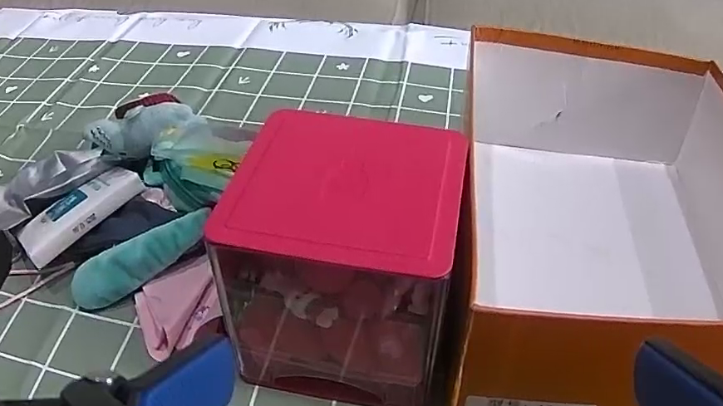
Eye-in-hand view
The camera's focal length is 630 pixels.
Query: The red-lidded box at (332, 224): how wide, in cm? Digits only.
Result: 11.2
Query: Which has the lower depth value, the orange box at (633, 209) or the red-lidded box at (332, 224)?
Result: red-lidded box
